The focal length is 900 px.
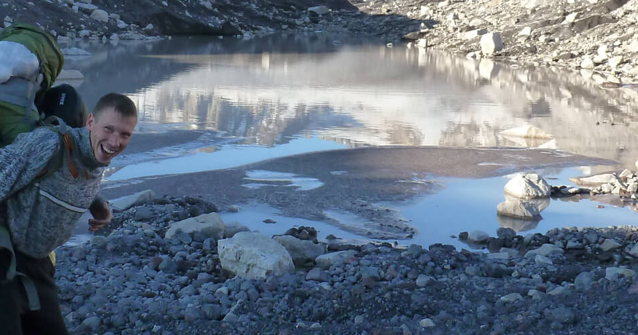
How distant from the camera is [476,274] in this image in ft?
16.5

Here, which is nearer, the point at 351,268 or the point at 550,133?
the point at 351,268

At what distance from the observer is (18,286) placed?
2887 mm

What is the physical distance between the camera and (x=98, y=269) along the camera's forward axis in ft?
16.0

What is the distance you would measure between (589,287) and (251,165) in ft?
15.6

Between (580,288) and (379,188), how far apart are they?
3291 mm

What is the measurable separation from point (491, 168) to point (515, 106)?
5307 millimetres

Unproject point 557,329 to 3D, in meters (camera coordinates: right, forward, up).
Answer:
(1.05, 4.03, -0.71)

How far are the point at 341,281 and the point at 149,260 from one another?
1.14 m

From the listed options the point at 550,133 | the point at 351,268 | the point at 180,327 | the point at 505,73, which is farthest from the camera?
the point at 505,73

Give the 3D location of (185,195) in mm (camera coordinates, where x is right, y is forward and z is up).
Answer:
(-1082, 7264, -221)

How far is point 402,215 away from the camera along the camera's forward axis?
694 centimetres

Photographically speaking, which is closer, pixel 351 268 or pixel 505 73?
pixel 351 268

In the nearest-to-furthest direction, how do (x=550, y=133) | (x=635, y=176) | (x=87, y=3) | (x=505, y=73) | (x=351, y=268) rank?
(x=351, y=268) < (x=635, y=176) < (x=550, y=133) < (x=505, y=73) < (x=87, y=3)

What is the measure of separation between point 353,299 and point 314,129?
22.9ft

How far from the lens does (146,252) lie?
5254 mm

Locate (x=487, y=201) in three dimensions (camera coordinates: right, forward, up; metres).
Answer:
(1.38, 7.43, -0.27)

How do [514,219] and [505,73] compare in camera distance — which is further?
[505,73]

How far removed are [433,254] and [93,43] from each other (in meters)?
23.3

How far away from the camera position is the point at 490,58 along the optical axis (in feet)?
81.0

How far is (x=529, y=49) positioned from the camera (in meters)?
24.4

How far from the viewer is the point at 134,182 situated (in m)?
7.93

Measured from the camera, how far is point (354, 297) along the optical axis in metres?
4.44
